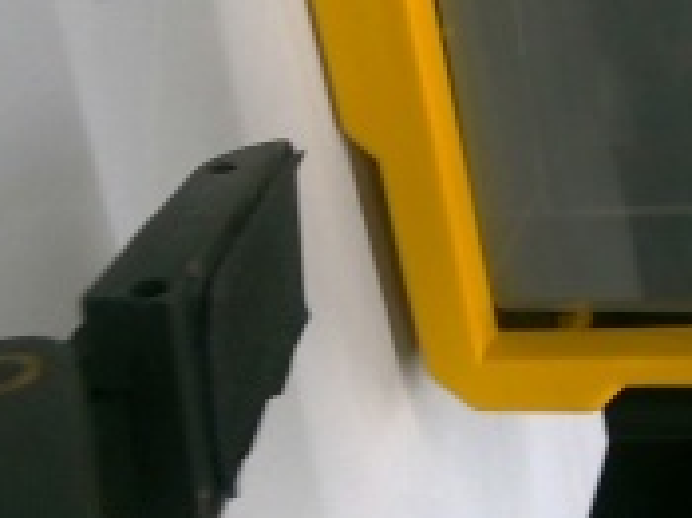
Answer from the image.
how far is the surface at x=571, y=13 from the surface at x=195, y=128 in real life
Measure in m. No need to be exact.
0.08 m
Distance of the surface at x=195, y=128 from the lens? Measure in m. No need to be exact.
0.16 m
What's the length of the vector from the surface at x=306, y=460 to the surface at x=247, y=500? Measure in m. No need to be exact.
0.02 m
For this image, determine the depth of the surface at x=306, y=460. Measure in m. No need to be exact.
0.18 m
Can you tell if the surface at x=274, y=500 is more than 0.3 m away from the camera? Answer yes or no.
No
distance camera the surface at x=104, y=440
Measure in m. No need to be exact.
0.08 m
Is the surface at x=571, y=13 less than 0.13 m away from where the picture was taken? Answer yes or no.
No
